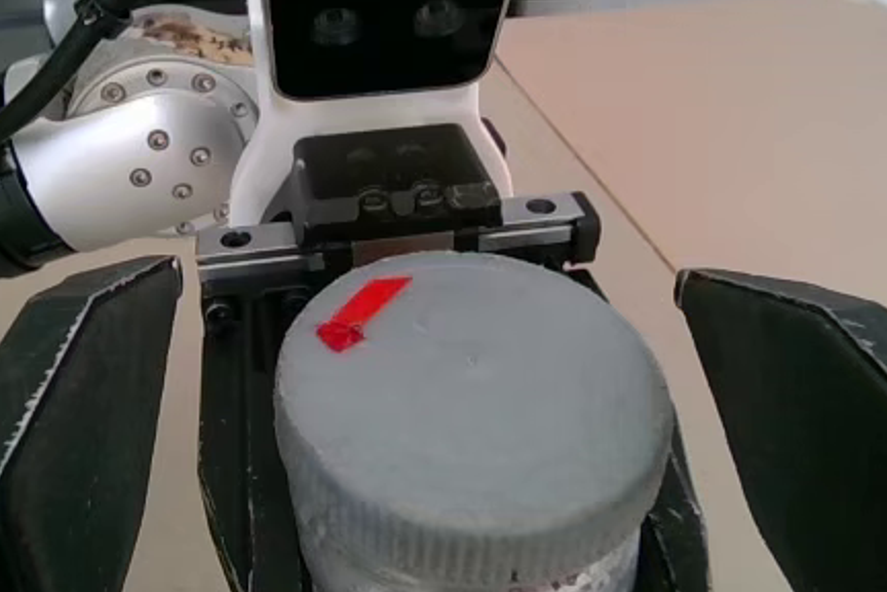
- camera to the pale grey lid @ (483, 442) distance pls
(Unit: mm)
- About 85 millimeters from the camera.
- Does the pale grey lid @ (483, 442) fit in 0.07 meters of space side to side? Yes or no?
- Yes.
